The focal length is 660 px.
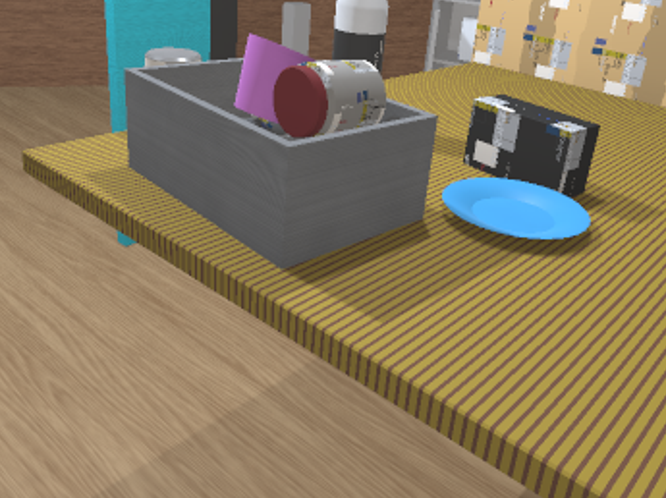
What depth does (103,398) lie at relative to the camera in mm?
1615

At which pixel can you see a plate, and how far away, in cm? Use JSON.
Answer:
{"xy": [516, 207], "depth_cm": 78.0}

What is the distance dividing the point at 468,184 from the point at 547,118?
0.132 m

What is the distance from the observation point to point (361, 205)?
0.660 metres

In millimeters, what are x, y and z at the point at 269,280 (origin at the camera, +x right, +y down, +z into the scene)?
(-56, 27, 600)

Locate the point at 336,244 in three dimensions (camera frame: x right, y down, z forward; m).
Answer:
(0.005, -0.006, 0.658)

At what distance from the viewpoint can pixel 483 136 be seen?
874 millimetres

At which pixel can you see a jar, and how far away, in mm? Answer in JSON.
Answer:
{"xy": [329, 97], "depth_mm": 646}

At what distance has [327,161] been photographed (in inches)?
23.66

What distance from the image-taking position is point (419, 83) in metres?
1.314

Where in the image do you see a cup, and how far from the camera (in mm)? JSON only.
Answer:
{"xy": [263, 76], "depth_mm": 693}

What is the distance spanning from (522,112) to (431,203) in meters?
0.178

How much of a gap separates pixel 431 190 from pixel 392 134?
0.611ft

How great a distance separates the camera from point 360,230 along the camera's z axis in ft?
2.211

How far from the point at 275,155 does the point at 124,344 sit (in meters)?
1.357

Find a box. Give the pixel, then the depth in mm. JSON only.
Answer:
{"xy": [529, 143], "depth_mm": 820}

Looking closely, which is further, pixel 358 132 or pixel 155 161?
pixel 155 161

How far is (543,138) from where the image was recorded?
0.802m

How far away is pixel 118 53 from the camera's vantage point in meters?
1.956
